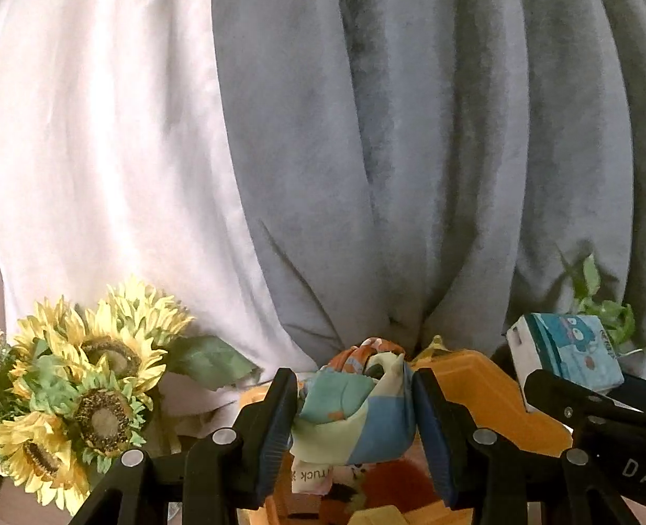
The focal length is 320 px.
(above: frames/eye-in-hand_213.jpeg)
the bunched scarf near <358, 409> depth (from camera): 0.091 metres
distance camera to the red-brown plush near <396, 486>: 0.249 metres
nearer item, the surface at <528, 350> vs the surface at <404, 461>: The surface at <528, 350>
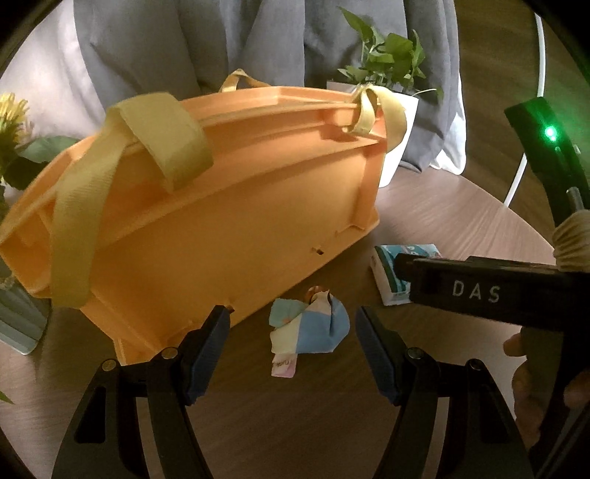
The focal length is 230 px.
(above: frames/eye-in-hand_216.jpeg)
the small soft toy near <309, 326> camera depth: 0.127 metres
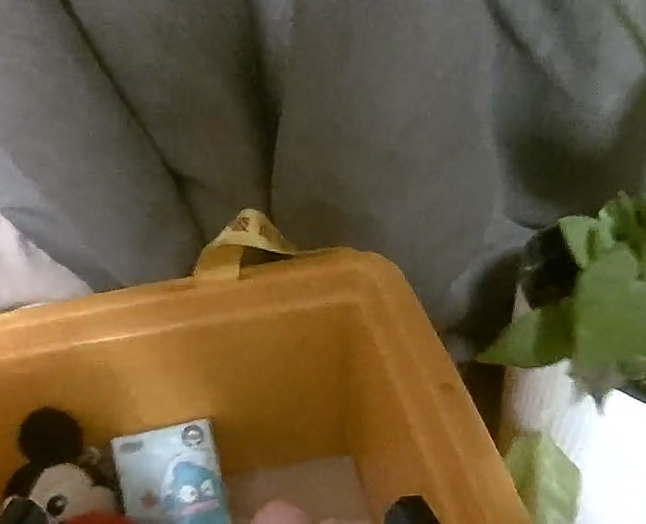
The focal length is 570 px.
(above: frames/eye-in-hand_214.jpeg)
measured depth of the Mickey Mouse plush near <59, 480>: 0.245 metres
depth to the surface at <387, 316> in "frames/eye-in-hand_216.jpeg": 0.172 metres
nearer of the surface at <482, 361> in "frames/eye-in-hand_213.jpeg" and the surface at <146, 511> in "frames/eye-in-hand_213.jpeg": The surface at <146, 511> in "frames/eye-in-hand_213.jpeg"
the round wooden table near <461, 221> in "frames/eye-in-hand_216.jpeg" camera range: 0.280 metres
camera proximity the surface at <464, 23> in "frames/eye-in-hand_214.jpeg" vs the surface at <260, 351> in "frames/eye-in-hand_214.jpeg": The surface at <464, 23> in "frames/eye-in-hand_214.jpeg"
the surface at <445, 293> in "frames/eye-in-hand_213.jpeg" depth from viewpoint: 0.378 metres
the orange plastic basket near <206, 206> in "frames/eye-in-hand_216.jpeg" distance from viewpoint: 0.101 metres
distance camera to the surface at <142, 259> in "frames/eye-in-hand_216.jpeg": 0.089 metres
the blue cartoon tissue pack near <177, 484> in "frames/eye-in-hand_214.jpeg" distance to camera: 0.253 metres
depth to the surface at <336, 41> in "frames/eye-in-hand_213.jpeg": 0.249 metres
